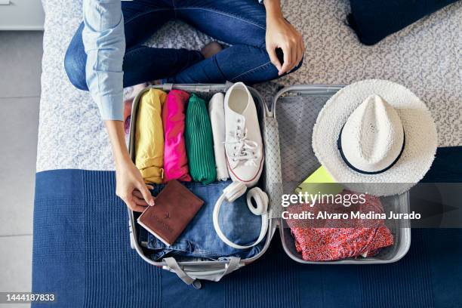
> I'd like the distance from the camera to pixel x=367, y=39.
Pixel x=367, y=39 sits about 72 inches away.
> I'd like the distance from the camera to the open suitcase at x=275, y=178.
The open suitcase at x=275, y=178 sits about 63 inches away.
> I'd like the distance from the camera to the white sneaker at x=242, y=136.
The white sneaker at x=242, y=136 sits about 63 inches away.
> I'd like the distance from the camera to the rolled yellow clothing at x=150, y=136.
The rolled yellow clothing at x=150, y=136 sits about 63 inches away.
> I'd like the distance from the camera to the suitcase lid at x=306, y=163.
The suitcase lid at x=306, y=163 sits about 66 inches away.
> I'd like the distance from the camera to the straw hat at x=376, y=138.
The straw hat at x=376, y=138 sits about 59 inches away.
